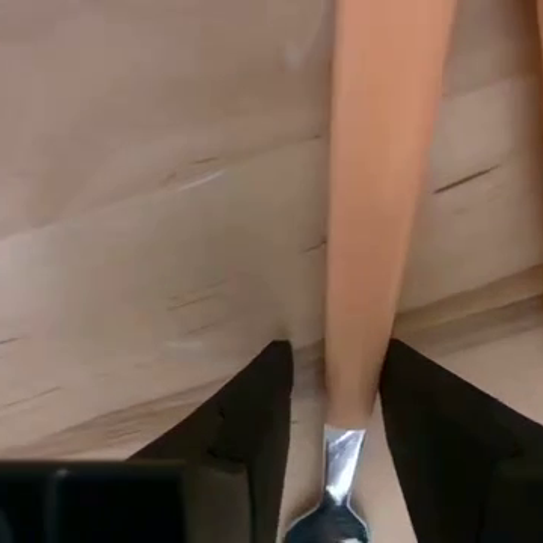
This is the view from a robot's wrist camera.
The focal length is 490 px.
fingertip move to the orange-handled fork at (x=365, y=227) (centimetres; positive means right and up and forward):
0.3, 3.3, -1.0
